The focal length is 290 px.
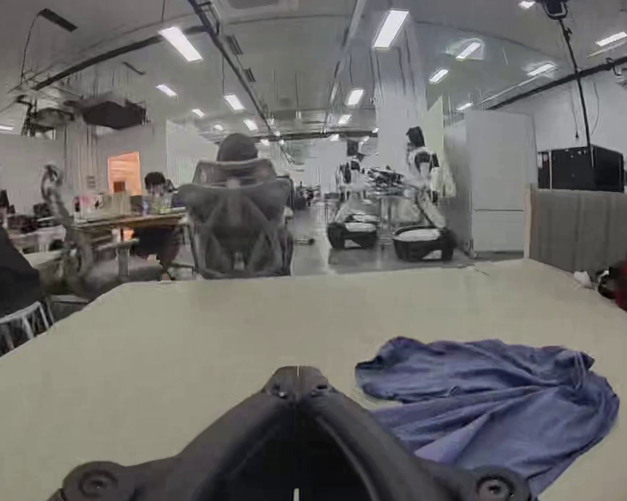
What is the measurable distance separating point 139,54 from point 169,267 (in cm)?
634.7

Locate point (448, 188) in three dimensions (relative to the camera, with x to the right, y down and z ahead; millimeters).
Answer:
(1780, -800, 3473)

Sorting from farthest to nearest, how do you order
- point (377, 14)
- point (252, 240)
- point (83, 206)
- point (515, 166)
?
point (377, 14)
point (515, 166)
point (83, 206)
point (252, 240)

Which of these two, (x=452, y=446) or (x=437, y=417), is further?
(x=437, y=417)

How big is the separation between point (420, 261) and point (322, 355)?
2743mm

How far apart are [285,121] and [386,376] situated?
833.9cm

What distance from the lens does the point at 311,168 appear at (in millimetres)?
7613

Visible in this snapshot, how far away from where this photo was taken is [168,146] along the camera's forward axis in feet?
19.808

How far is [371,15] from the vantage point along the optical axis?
489.7 cm

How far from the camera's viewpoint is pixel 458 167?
3279 millimetres

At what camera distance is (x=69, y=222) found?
3.783ft

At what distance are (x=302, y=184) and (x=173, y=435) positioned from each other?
24.814 feet

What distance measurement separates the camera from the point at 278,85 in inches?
289.44

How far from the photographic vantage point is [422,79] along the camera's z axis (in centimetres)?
528.5

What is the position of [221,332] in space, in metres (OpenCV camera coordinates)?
(-0.236, 0.214, 0.702)

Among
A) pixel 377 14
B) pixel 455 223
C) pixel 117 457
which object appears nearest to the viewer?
pixel 117 457

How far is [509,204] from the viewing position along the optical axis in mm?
2924

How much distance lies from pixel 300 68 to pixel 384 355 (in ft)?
27.027

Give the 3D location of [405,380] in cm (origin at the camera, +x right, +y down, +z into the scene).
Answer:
(16.4, 22.9, 46.2)

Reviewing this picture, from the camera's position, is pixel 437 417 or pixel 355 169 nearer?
pixel 437 417

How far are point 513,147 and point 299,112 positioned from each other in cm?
633.3

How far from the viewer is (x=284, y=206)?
4.496 ft
